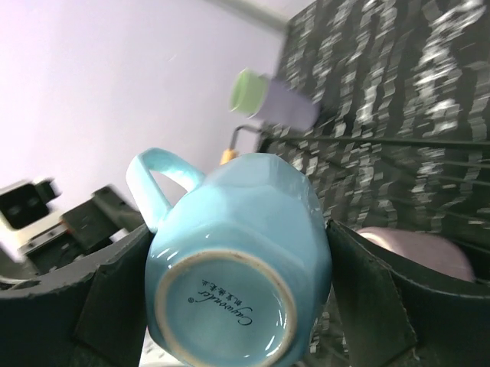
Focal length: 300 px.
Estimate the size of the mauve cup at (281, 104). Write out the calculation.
Real size ≈ 17.7 cm
Edges: (234, 88), (317, 117)
Apparent size = √((317 - 234)² + (117 - 88)²) = 88 px
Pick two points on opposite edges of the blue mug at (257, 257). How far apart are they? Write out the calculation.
Real size ≈ 6.6 cm
Edges: (148, 257), (330, 257)
Apparent size = 330 - 148 = 182 px
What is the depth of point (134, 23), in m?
0.722
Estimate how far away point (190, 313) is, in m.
0.100
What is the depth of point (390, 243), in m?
0.259
